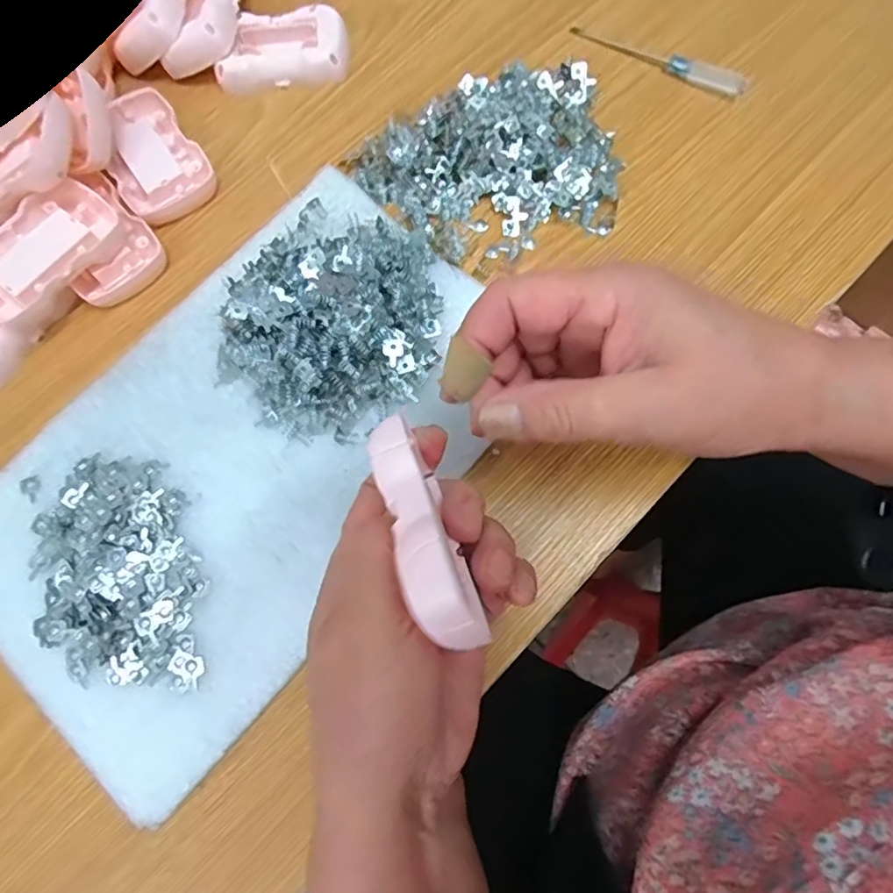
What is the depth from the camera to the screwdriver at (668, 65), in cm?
35.3
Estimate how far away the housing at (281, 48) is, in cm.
35.9
